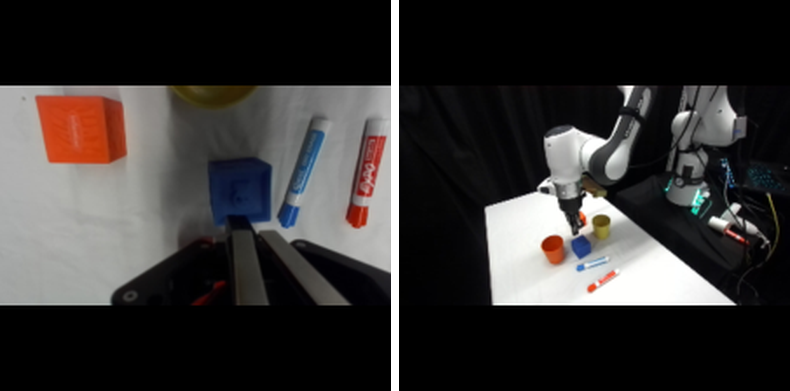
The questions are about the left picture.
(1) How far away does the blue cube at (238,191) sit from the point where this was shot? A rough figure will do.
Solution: Somewhere near 21 cm.
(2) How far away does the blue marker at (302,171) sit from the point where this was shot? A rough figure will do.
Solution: Somewhere near 24 cm.
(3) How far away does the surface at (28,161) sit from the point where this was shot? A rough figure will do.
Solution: Somewhere near 24 cm.
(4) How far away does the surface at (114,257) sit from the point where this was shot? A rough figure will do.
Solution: Somewhere near 28 cm.
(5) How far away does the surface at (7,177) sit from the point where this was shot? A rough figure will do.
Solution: Somewhere near 25 cm.
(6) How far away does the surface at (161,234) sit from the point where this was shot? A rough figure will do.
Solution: Somewhere near 27 cm.
